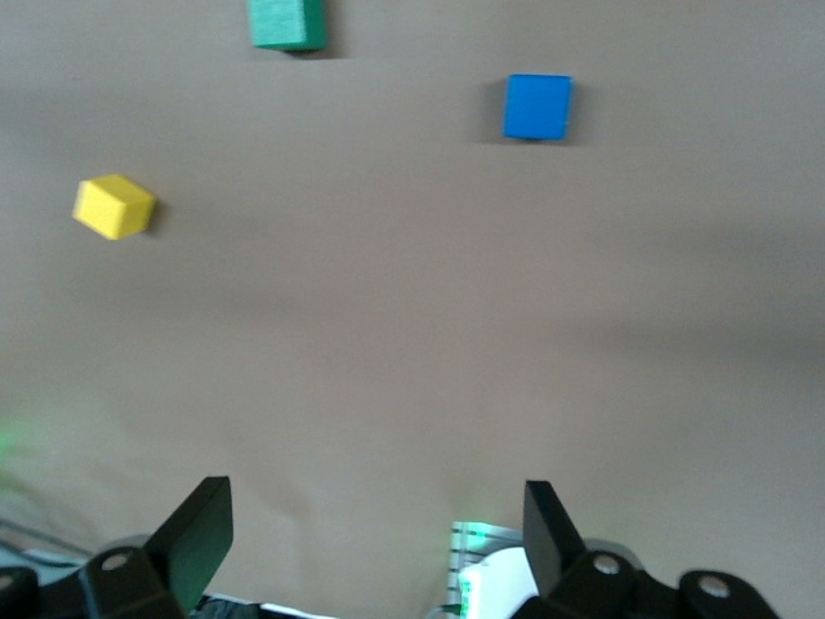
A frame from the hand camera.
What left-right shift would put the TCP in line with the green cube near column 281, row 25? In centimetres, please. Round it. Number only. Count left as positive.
+10

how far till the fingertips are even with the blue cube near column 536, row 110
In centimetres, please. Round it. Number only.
28

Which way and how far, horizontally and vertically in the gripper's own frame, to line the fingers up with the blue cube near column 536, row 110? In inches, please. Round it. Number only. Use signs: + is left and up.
[-5, +8]

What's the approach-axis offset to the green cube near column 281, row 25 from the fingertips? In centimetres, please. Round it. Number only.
30

